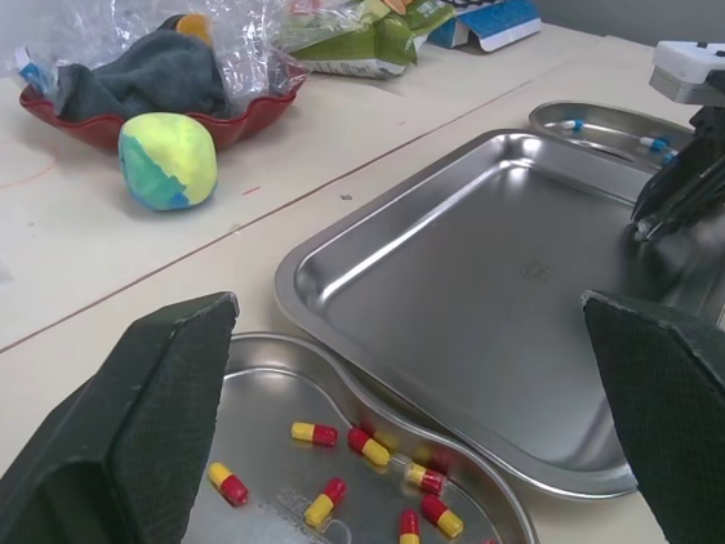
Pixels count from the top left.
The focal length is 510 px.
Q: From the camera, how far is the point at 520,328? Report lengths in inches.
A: 11.5 in
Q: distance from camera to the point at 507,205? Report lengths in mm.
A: 394 mm
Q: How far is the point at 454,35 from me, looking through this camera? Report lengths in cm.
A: 68.0 cm
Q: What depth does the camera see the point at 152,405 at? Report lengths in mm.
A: 66 mm
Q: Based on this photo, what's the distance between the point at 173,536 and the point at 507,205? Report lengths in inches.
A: 14.3 in
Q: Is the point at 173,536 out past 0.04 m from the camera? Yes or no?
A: yes
